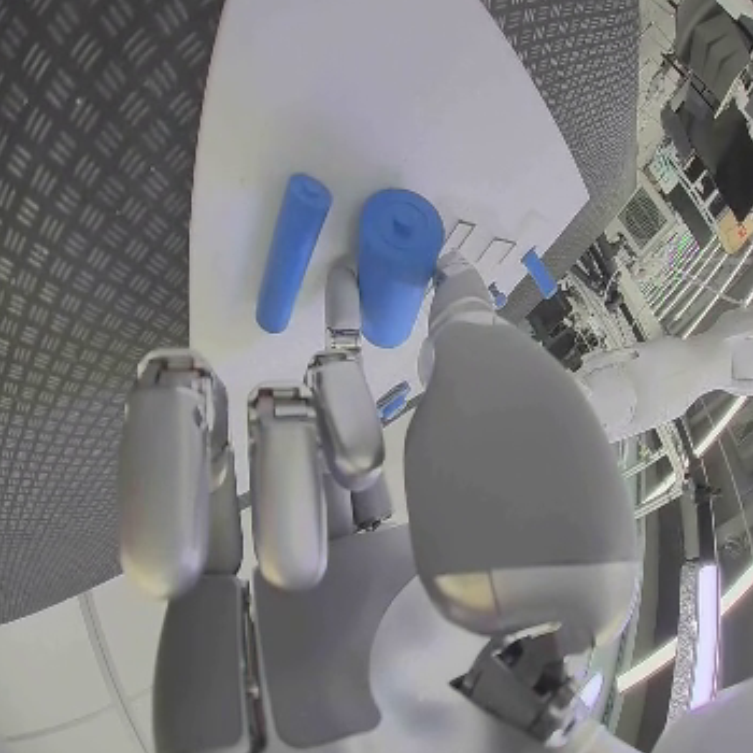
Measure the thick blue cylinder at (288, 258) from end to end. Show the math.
Physical size: about 5.0 cm
Edge pixels: (266, 330), (314, 178)
Size in the image = sqrt((314 - 266)^2 + (330 - 178)^2) = 159 px
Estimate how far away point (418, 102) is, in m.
0.086
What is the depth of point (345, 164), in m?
0.090
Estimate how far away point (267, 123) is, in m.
0.065
